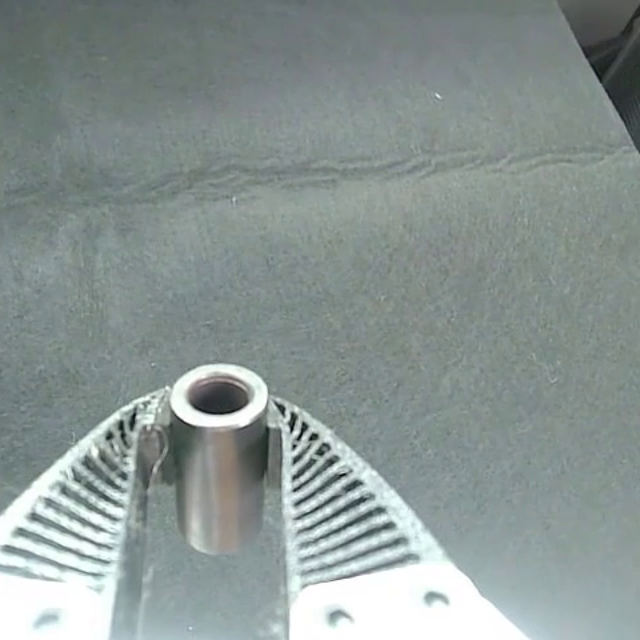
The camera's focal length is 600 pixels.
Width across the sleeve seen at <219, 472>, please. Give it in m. 0.021 m.
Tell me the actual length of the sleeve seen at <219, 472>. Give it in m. 0.043 m.
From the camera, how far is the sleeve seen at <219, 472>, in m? 0.123 m.
